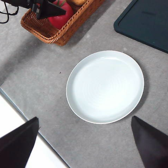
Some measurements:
Operator: depth of the tomato near [59, 19]
Roughly is fine. Reply in plain English.
Robot: Measured from the camera, the tomato near [59, 19] is 0.47 m away.
Operator: the depth at the white plate near [105, 87]? Roughly is fine. Reply in plain English.
Robot: From the viewpoint of this photo, the white plate near [105, 87] is 0.38 m away.
Operator: If you stretched a string from the white plate near [105, 87] straight to the tomato near [59, 19], how long would it be? Roughly is fine. Reply in plain English.
Robot: Between the white plate near [105, 87] and the tomato near [59, 19], the distance is 0.25 m.
Operator: Is the point at [0, 16] out past 1 m from the camera?
Robot: no
Operator: Tell me by how much the point at [6, 122] is farther from the camera than the point at [37, 151]. Roughly is fine. Reply in plain English.
Robot: Measured from the camera, the point at [6, 122] sits behind the point at [37, 151] by 0.07 m.
Operator: Of the two, the point at [85, 63] and the point at [24, 63], which one is farther back? Reply in plain English.
Robot: Of the point at [85, 63] and the point at [24, 63], the more distant from the viewpoint is the point at [24, 63].
Operator: please estimate depth for the point at [145, 14]
Roughly is fine. Reply in plain English.
Robot: The range from the camera to the point at [145, 14] is 0.42 m.
Operator: Estimate the real-world distance between the point at [145, 14] and the point at [94, 36]. Roughly is fine. Reply in plain English.
Robot: In the real scene, the point at [145, 14] and the point at [94, 36] are separated by 0.15 m, point to point.
